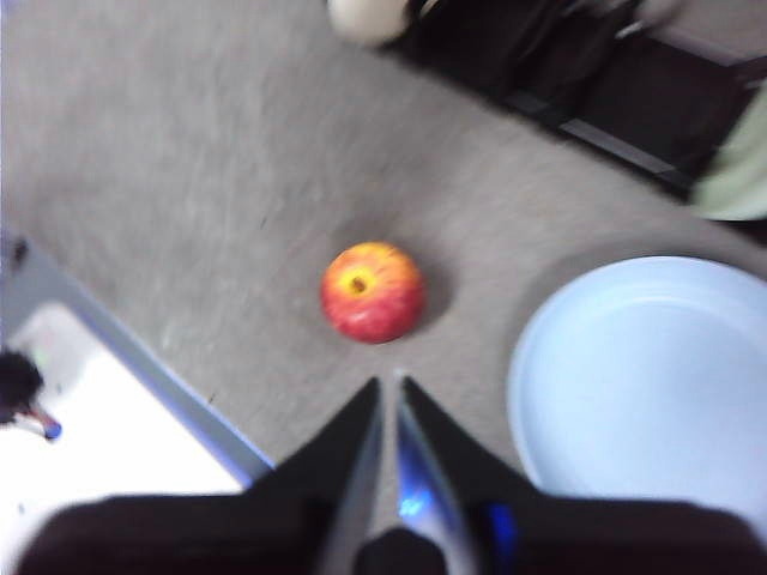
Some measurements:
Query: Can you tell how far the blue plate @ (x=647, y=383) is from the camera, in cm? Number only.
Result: 36.4
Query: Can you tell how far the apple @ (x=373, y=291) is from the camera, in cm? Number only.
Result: 36.8
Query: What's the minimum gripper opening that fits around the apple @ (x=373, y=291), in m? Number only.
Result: 0.074
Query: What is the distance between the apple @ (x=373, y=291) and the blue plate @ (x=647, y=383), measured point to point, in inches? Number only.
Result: 7.7
